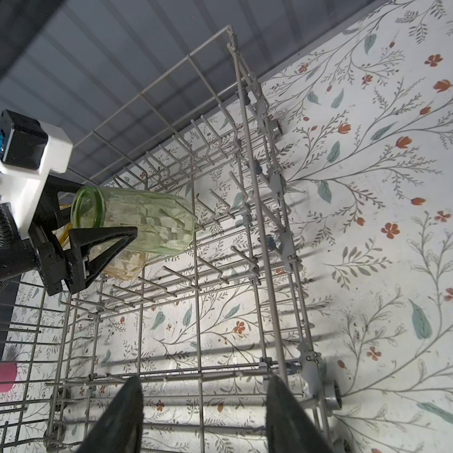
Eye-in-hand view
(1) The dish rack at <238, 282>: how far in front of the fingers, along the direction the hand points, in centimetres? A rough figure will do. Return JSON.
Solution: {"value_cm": 25}
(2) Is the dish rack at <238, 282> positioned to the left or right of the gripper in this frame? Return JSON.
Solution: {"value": "right"}
